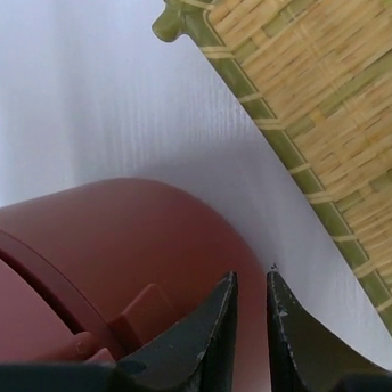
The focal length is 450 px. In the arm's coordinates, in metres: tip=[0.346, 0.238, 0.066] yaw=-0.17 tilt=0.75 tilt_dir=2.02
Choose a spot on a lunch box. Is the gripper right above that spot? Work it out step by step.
Lunch box: pixel (67, 271)
Where the gripper would land: (306, 236)
Error right in the picture ~ -0.044 m
Error up in the picture ~ 0.007 m (measured in the arm's xy plane; from this camera angle, the point appears below the landing spot)
Picture right, in the arm's axes = (cos(yaw), sin(yaw)) = (cos(-0.17), sin(-0.17)) = (0.986, -0.169)
Picture up, in the arm's axes = (-sin(yaw), cos(yaw)) = (0.169, 0.986)
Move = error right * picture right + error up * picture up = -0.044 * (0.986, -0.169) + 0.007 * (0.169, 0.986) = (-0.042, 0.014) m
Goal = tip + move = (0.346, 0.238) + (-0.042, 0.014) = (0.304, 0.252) m
Length of the move = sqrt((-0.042)**2 + 0.014**2) = 0.044 m
Lined up (within 0.02 m)? 0.044 >= 0.02, so no
